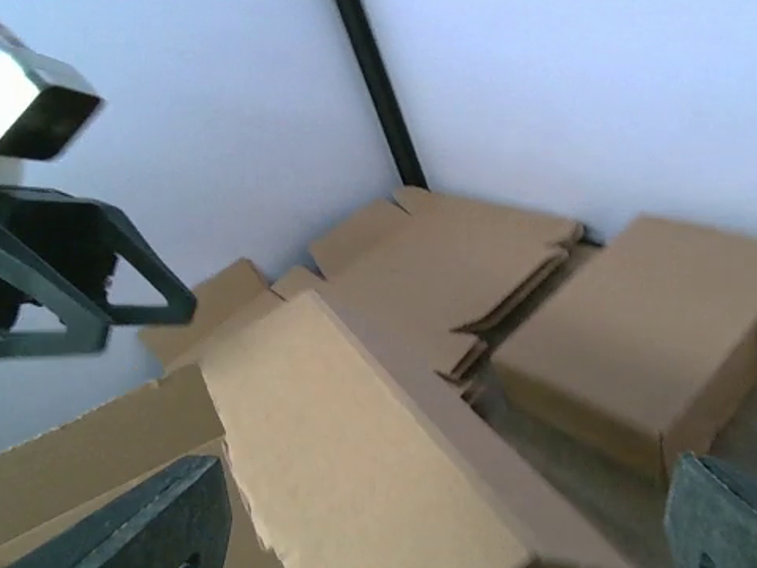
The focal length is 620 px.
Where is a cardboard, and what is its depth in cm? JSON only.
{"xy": [639, 359], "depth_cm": 53.5}
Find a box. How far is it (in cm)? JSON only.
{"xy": [414, 530], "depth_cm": 17.4}
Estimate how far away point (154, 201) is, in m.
0.788
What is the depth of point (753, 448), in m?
0.504
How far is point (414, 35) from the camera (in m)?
0.837
